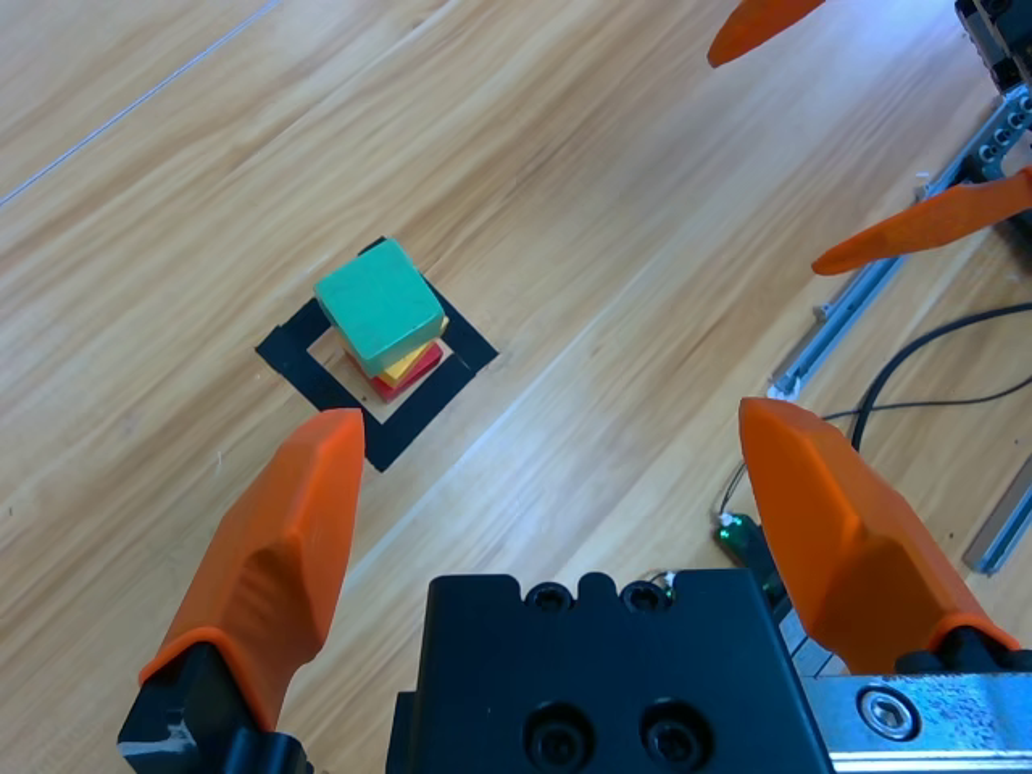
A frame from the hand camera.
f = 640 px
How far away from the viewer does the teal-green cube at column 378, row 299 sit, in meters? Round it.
Approximately 0.29 meters.
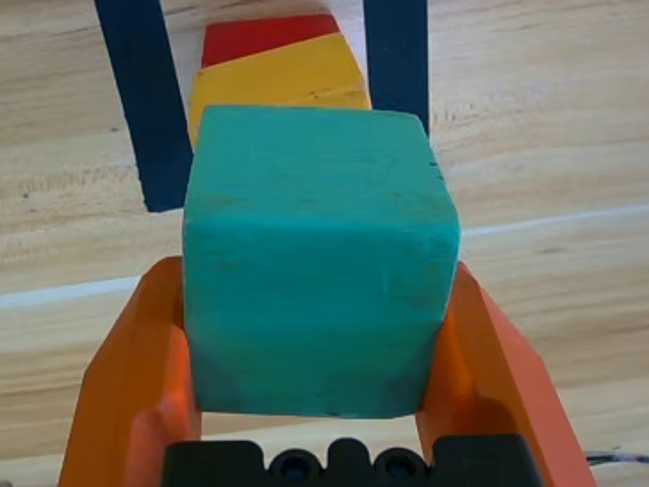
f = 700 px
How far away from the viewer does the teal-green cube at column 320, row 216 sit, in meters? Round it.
Approximately 0.10 meters.
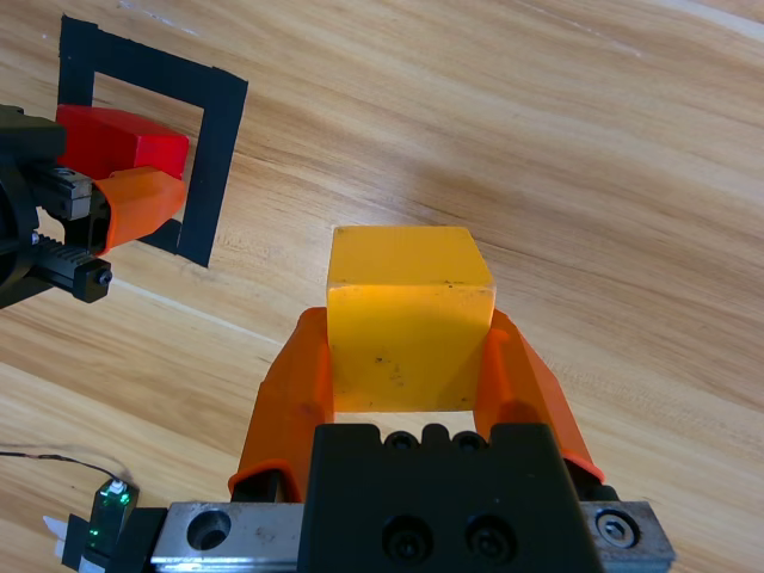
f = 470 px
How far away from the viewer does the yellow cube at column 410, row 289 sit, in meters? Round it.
Approximately 0.12 meters.
